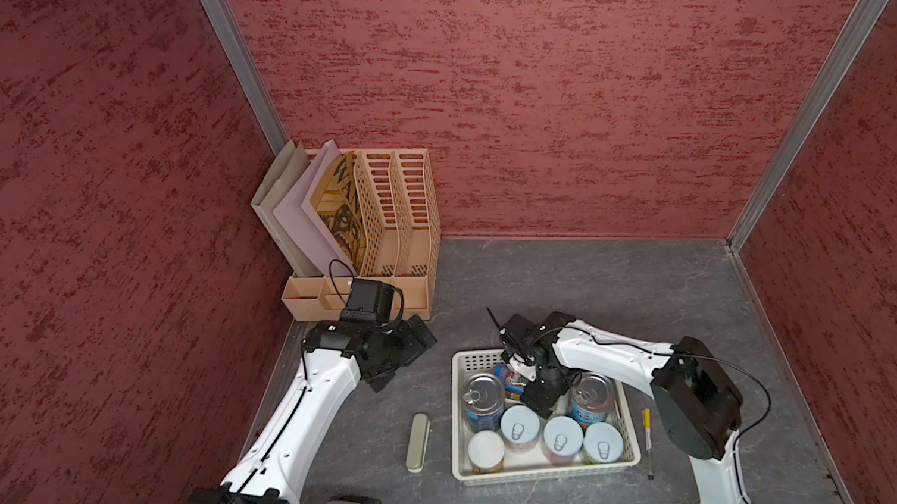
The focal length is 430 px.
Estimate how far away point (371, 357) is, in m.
0.58
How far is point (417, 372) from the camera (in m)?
0.97
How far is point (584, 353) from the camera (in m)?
0.62
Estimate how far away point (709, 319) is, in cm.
106.7
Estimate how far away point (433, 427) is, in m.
0.89
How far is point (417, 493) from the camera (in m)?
0.81
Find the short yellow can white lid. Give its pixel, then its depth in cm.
(486, 450), 79.0 cm
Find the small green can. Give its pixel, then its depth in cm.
(603, 444), 81.1 cm
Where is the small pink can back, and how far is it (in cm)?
(562, 435), 81.9 cm
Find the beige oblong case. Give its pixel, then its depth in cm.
(418, 446), 83.0 cm
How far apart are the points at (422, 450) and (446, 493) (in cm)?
9.1
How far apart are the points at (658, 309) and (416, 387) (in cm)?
61.6
